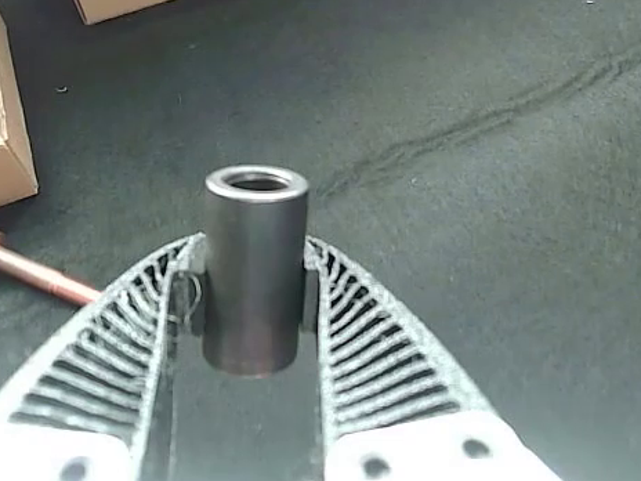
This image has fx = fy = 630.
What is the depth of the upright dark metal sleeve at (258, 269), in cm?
12.3
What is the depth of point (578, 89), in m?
0.334
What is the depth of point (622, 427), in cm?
22.7
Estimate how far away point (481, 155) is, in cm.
31.4
